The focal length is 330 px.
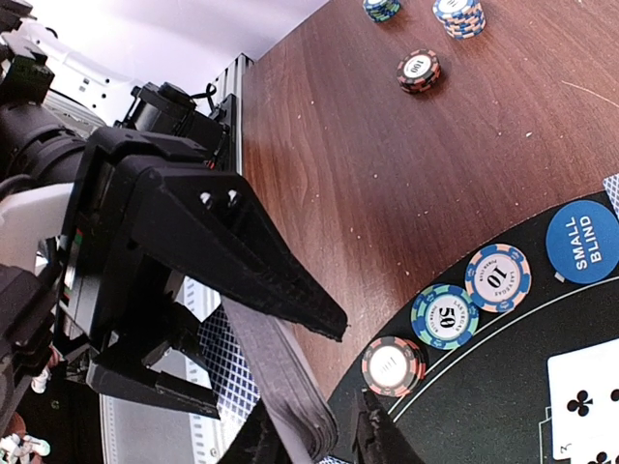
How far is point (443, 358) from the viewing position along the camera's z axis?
0.601ft

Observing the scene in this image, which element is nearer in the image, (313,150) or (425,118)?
(425,118)

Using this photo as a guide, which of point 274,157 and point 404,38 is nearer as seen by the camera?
point 404,38

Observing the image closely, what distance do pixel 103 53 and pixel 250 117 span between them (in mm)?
365

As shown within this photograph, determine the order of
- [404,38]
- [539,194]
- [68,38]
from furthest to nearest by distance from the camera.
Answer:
[68,38] → [404,38] → [539,194]

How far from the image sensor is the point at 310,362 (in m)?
0.250

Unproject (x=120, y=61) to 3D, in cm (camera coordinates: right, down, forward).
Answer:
(-37.5, -32.4, 50.0)

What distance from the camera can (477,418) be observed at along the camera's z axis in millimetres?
156

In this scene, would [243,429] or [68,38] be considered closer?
[243,429]

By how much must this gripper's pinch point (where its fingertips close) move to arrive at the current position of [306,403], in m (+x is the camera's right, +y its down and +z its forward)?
(-0.004, -0.013, -0.022)

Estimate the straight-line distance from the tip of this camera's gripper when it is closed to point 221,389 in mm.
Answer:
42

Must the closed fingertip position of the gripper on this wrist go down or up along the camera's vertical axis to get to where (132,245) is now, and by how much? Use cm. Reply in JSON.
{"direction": "up", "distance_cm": 4.9}

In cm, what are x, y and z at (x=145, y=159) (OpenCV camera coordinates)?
(-5.1, -2.1, 8.9)

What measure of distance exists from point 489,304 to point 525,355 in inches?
1.50

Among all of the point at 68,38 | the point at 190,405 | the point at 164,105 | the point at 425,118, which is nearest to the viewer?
the point at 190,405

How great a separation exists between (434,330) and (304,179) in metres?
0.193

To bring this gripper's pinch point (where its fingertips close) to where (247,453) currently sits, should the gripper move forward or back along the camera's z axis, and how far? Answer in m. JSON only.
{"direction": "back", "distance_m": 0.033}

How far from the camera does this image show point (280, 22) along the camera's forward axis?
494 millimetres

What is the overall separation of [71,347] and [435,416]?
0.665 ft

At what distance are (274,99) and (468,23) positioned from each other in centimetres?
26.2

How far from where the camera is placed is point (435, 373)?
183mm

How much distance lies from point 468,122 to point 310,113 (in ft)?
0.592

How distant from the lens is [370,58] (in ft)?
1.019

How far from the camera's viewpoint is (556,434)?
0.397 ft

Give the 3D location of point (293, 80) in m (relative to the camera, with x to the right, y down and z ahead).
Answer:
(-0.027, -0.191, 0.394)

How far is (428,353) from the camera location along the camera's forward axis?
7.50 inches

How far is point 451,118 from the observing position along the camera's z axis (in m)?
0.231
